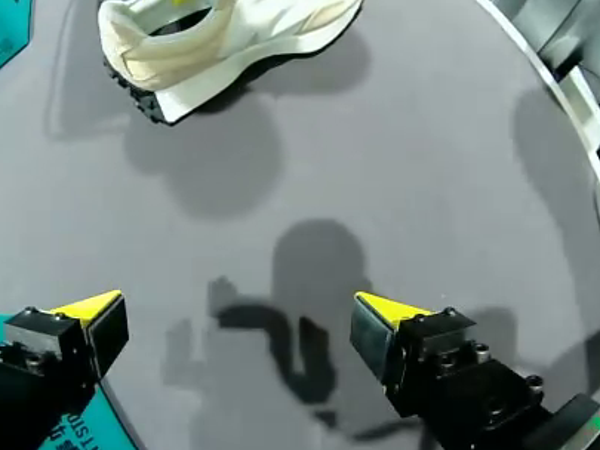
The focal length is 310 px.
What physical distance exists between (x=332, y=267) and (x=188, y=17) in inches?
9.78

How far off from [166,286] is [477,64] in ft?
1.321

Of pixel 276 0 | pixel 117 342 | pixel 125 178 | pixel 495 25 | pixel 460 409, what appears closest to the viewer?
pixel 460 409

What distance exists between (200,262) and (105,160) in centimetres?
13.9

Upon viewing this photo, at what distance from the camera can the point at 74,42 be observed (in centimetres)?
27.5

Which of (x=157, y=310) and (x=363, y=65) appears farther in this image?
(x=363, y=65)

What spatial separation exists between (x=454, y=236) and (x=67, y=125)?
0.405 meters

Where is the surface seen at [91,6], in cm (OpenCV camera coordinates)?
(-28.6, -30.3, 28.6)

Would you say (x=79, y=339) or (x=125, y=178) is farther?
(x=125, y=178)

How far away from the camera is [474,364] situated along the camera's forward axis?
71 mm

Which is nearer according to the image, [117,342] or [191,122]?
[117,342]

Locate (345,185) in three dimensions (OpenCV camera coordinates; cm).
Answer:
(3.9, -3.2, 26.1)

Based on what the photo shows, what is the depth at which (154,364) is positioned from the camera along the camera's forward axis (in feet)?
0.752

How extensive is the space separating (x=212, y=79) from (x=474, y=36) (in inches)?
12.90

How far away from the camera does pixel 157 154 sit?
0.844 feet

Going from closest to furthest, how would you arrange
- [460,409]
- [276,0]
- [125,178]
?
[460,409], [276,0], [125,178]

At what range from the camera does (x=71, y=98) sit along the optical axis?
0.263 m

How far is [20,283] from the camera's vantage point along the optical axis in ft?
0.751

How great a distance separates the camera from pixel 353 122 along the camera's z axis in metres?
0.270

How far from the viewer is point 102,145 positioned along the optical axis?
256 mm

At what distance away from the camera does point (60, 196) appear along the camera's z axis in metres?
0.246

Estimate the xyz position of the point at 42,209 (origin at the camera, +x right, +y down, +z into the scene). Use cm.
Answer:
(-26.2, -0.7, 24.3)

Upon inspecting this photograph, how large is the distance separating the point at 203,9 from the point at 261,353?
11.89 inches
